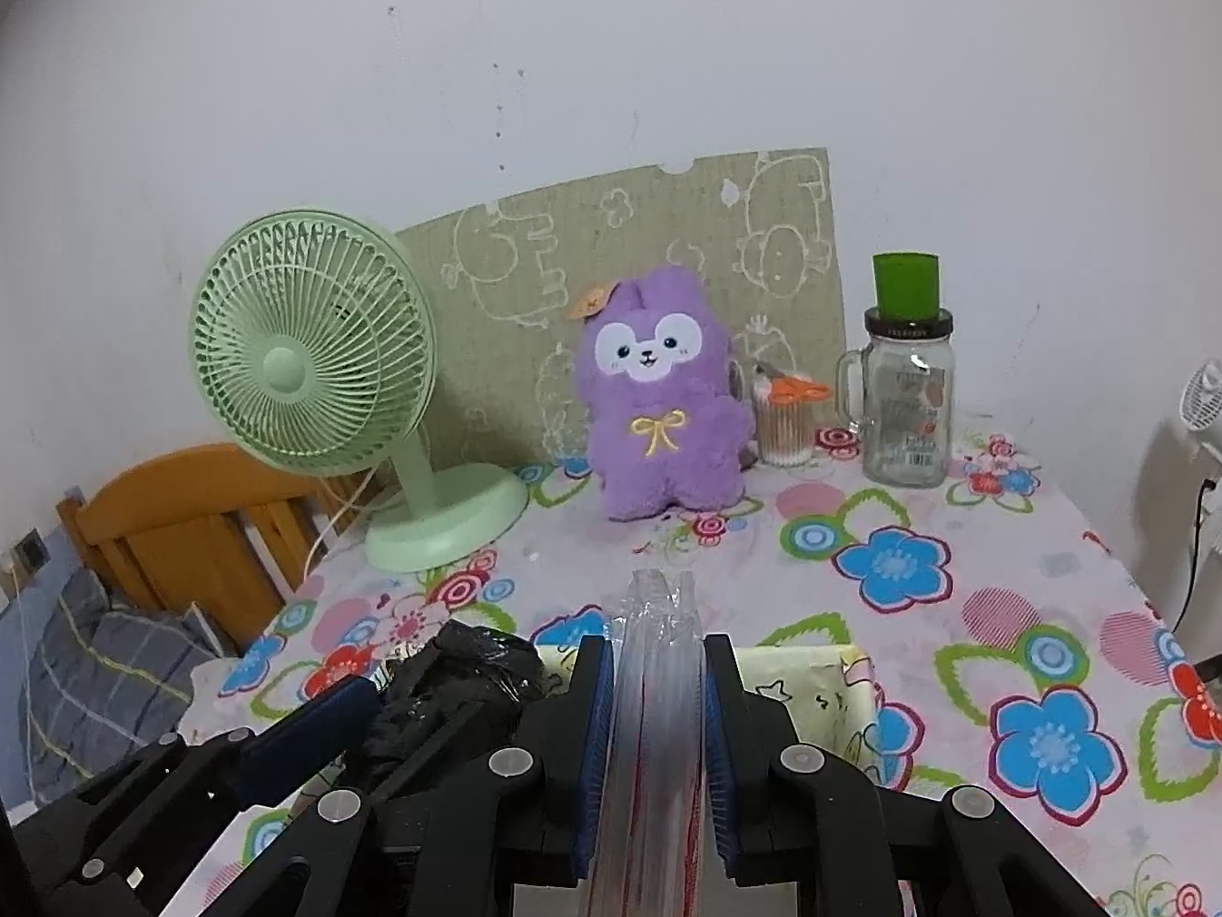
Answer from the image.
Prompt: Someone wants to drag the green fan to the purple plush. Do they drag it right or left in the picture?
Response: right

Prompt: Is the purple plush too broad to fit between fingers with a 0.069 meters opening? Write 1 for yes and 0 for no.
Response: 1

